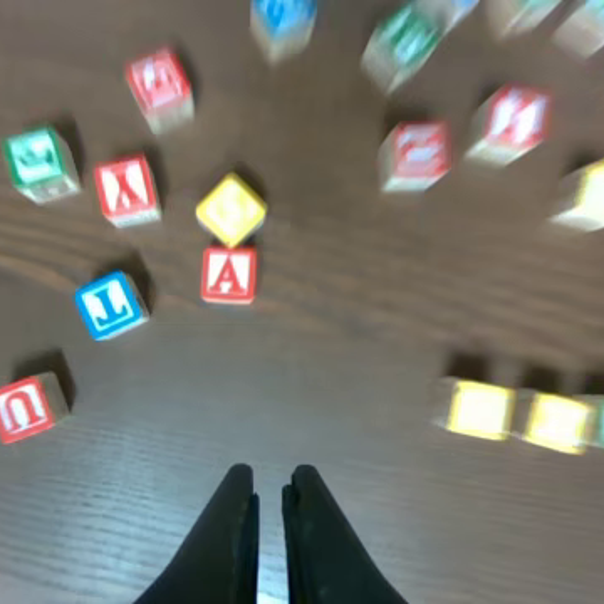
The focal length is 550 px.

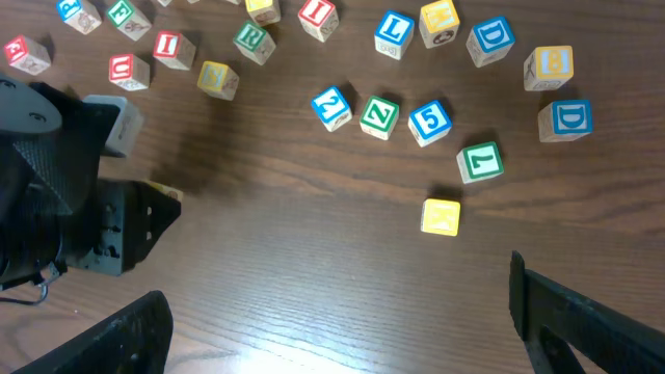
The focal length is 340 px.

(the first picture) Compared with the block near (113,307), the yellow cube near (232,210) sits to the right in the photo.
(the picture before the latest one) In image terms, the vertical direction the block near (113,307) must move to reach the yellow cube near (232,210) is up.
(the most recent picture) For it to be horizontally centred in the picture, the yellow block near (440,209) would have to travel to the left.
